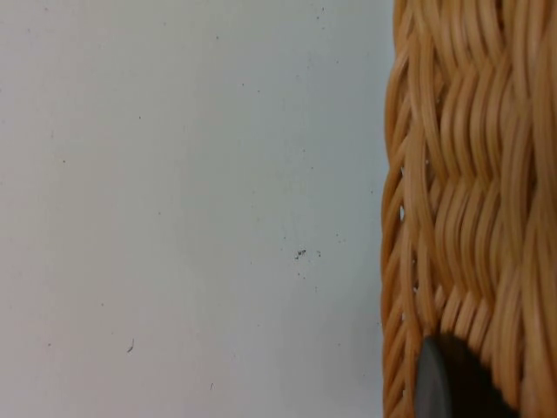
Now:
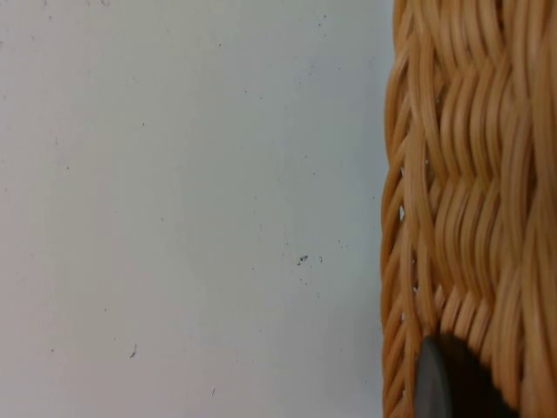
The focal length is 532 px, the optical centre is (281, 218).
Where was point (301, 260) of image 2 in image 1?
[299, 255]
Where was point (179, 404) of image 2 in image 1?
[177, 399]
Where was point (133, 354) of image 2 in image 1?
[131, 349]
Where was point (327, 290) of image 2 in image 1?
[326, 285]
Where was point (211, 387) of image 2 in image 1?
[209, 382]
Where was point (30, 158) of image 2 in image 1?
[27, 152]
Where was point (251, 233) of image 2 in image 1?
[249, 228]
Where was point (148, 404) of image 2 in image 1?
[146, 399]
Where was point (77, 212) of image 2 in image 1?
[74, 207]
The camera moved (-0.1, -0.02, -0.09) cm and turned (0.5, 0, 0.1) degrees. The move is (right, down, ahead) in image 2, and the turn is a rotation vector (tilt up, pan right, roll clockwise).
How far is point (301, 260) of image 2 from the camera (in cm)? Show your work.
In image 1: (299, 255)
Lens distortion: small
Without the rotation = (299, 255) rotated by (-0.5, 0, -0.1) degrees = (299, 260)
Shift in x = 299 − 301 = -2 px, too small to triangulate
Estimated depth ≈ 28.8 cm
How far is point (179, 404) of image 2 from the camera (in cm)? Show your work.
In image 1: (177, 399)
Lens distortion: small
Without the rotation = (177, 399) rotated by (-0.5, 0, -0.1) degrees = (177, 404)
Shift in x = 177 − 179 = -2 px, too small to triangulate
Estimated depth ≈ 25.3 cm
